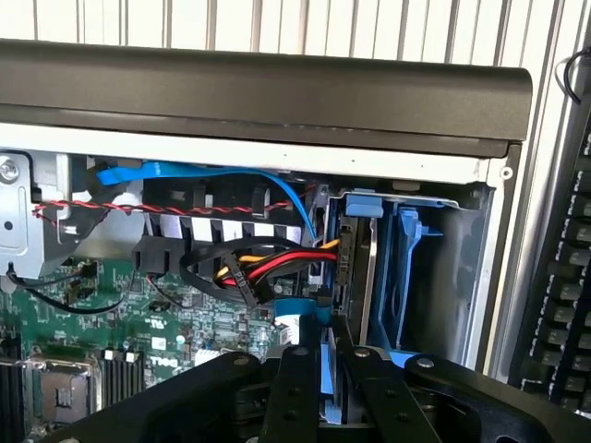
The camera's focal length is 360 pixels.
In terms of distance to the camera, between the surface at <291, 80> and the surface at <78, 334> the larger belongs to the surface at <78, 334>.
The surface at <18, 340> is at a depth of 355 millimeters.
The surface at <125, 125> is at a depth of 158 millimeters.
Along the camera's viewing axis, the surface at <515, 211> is 317 millimeters out.
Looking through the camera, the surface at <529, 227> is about 316 millimeters away.
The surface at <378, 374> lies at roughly 92 millimeters from the camera.
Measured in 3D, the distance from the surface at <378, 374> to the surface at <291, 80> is 115 millimeters.
